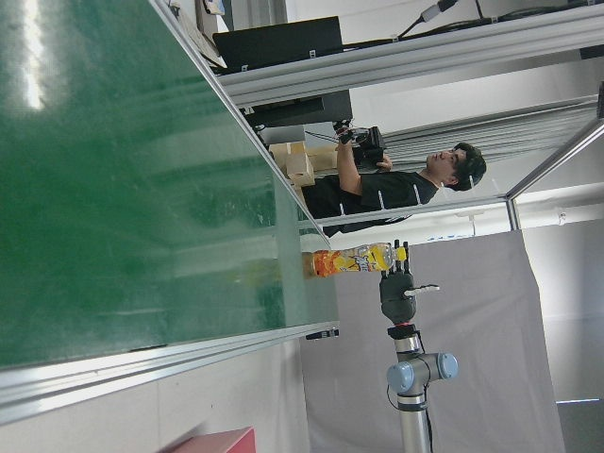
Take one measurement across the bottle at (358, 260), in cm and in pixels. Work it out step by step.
True size ~ 6.3 cm
Edges: (357, 247), (360, 271)
Size in pixels = sqrt((360 - 357)**2 + (271 - 247)**2) = 24 px
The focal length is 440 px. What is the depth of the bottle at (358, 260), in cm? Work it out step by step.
Distance = focal length * true size / size in pixels = 440 * 6.3 / 24 = 115.5 cm
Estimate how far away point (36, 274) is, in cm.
17.1
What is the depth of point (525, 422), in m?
1.543
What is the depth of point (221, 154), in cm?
43.0
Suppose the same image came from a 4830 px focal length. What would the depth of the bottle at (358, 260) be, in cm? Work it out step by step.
Distance = focal length * true size / size in pixels = 4830 * 6.3 / 24 = 1267.9 cm
